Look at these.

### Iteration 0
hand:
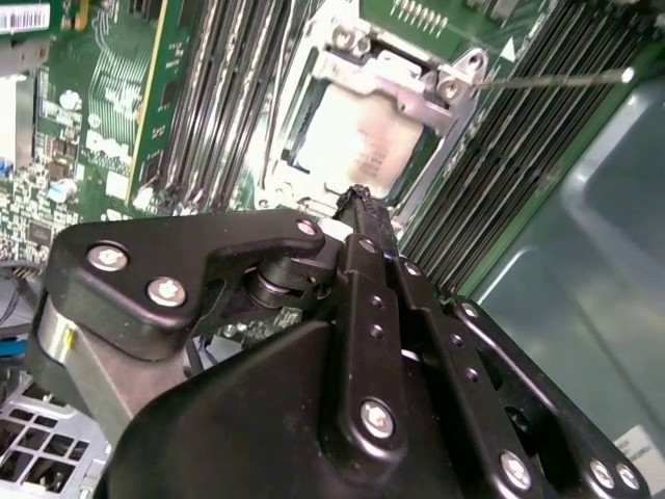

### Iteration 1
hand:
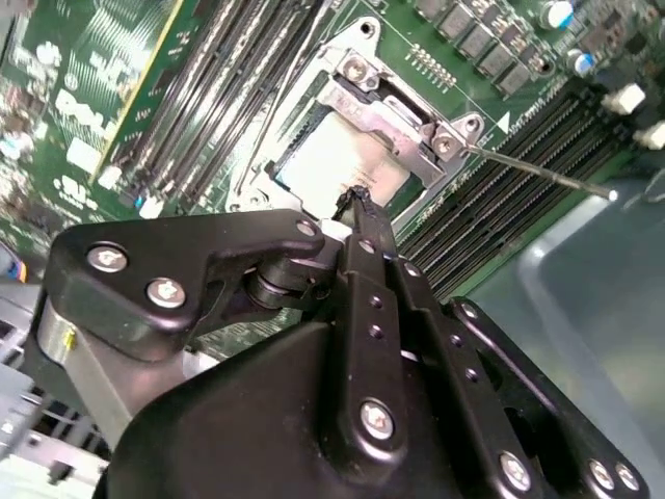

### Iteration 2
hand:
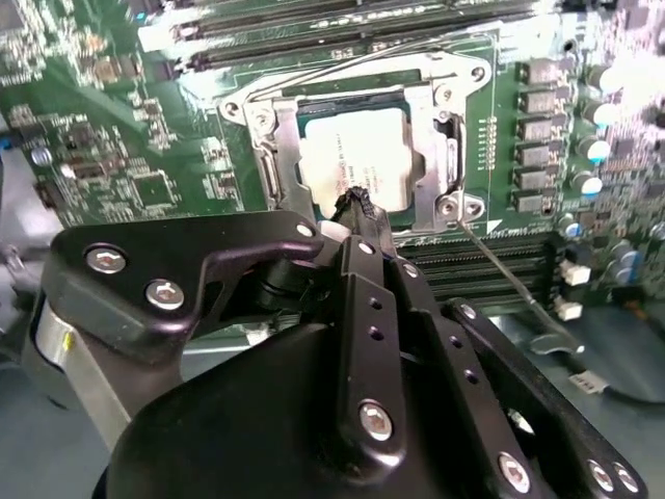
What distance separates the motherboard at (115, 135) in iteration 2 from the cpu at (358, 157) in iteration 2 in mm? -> 102
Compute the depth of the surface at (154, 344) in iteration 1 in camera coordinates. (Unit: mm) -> 70
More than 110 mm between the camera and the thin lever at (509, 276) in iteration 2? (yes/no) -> Yes
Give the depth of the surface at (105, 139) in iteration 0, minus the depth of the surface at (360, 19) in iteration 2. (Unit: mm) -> 43
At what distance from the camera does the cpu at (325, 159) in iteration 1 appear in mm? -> 171
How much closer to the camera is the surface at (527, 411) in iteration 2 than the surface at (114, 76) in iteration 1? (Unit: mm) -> 65
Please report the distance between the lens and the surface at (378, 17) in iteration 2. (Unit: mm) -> 142
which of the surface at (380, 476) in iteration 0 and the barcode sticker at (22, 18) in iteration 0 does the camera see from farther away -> barcode sticker at (22, 18) in iteration 0
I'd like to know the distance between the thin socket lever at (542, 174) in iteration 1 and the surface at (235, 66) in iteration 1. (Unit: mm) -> 117
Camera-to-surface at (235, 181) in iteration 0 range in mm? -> 193
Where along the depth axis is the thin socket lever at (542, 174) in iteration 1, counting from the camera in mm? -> 128
